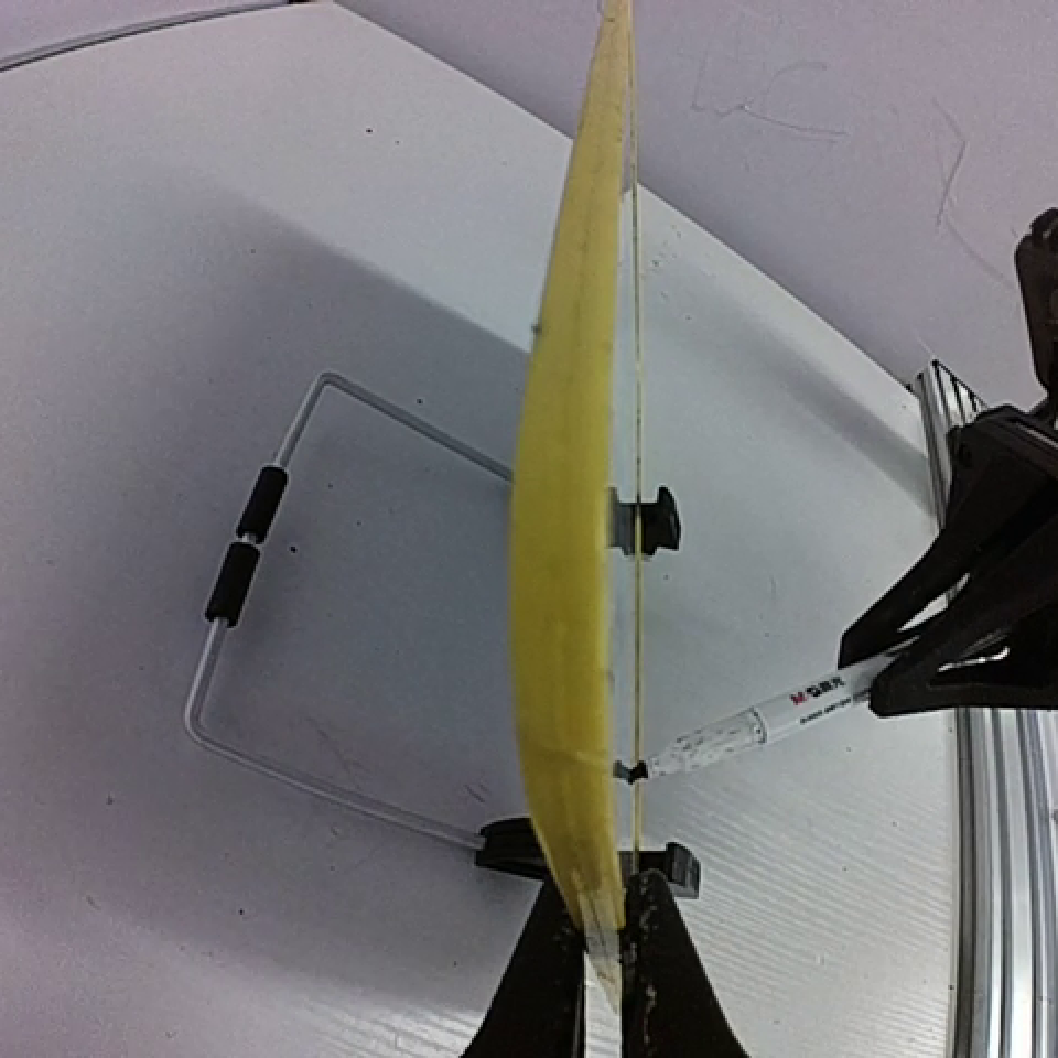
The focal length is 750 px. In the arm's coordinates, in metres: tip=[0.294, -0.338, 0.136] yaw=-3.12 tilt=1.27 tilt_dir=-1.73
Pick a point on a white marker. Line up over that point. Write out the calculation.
White marker: pixel (810, 704)
Going straight down, the gripper lands at: (379, 987)
Error right in the image ≈ 0.064 m
Error up in the image ≈ 0.058 m
Image right, in the arm's axes = (cos(yaw), sin(yaw)) = (cos(-3.12), sin(-3.12)) = (-1.000, -0.022)
Image up, in the arm's axes = (-sin(yaw), cos(yaw)) = (0.022, -1.000)
Move = error right * image right + error up * image up = 0.064 * (-1.000, -0.022) + 0.058 * (0.022, -1.000) = (-0.063, -0.059) m
Target = tip + move = (0.294, -0.338) + (-0.063, -0.059) = (0.231, -0.397) m
Distance to move = sqrt((-0.063)^2 + (-0.059)^2) = 0.086 m
Lined up before moving (within 0.02 m)? 0.086 >= 0.02, so no
